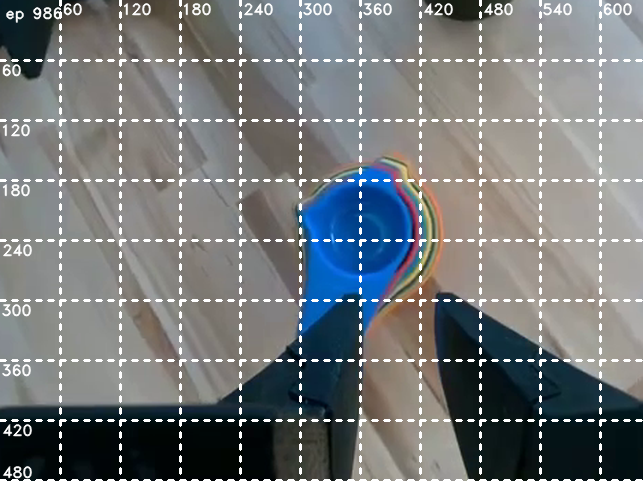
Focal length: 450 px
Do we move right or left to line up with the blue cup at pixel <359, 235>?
Left.
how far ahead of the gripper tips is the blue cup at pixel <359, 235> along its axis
Around 13.9 cm.
